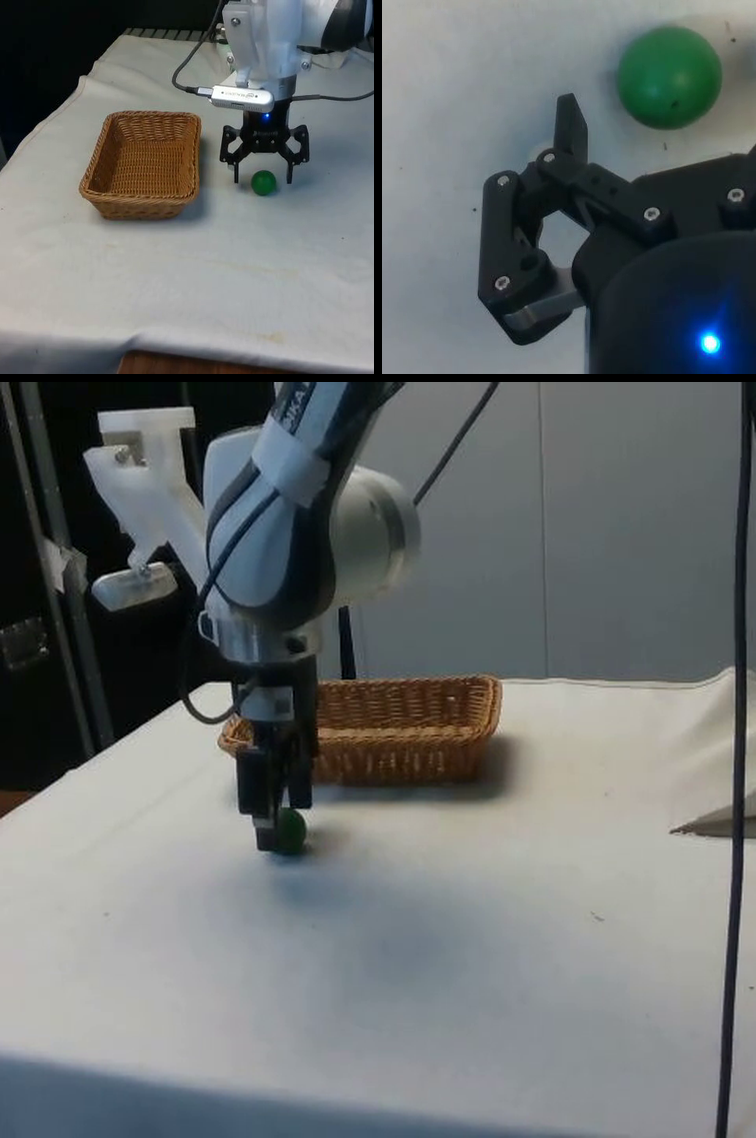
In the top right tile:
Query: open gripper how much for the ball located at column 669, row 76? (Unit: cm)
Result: About 4.3 cm, judging by the image.
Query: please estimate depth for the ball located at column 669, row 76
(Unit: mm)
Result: The camera is 221 mm from the ball located at column 669, row 76.
